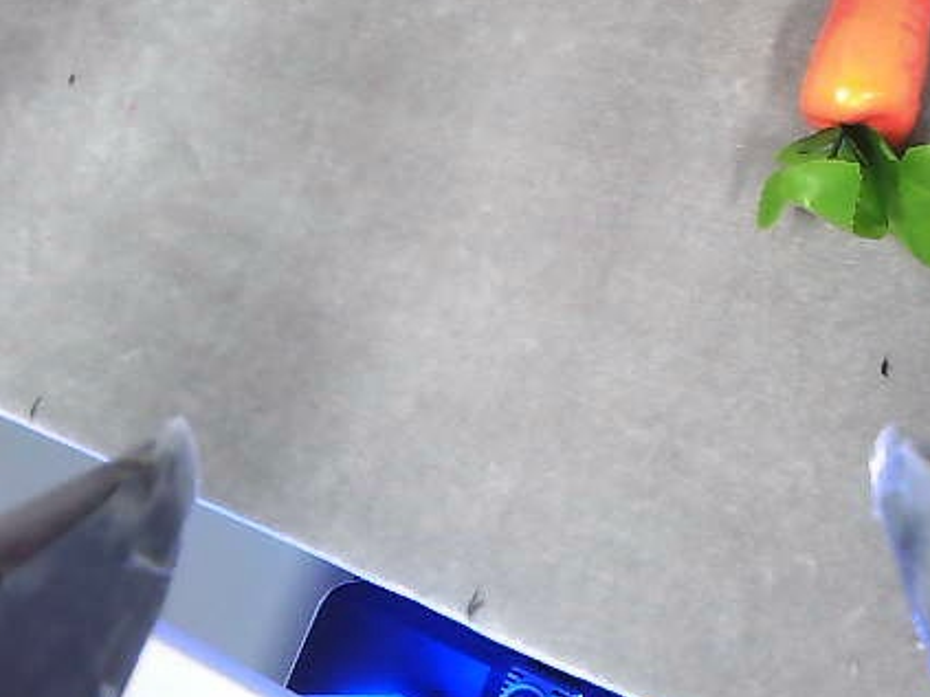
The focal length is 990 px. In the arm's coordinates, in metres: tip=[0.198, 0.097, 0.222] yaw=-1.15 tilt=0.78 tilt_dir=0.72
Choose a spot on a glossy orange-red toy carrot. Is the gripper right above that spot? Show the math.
Glossy orange-red toy carrot: at (865, 80)
Spot straight below the gripper: (718, 570)
Offset right in the image ≈ 0.061 m
Offset up in the image ≈ 0.149 m
Image right, in the arm's axes = (cos(yaw), sin(yaw)) = (cos(-1.15), sin(-1.15)) = (0.408, -0.913)
Image up, in the arm's axes = (-sin(yaw), cos(yaw)) = (0.913, 0.408)
Move = offset right · image right + offset up · image up = 0.061 · (0.408, -0.913) + 0.149 · (0.913, 0.408) = (0.161, 0.005) m
Target = tip + move = (0.198, 0.097) + (0.161, 0.005) = (0.359, 0.102) m
Distance to move = √(0.161² + 0.005²) = 0.161 m
Lined up (within 0.02 m)? 0.161 ≥ 0.02, so no
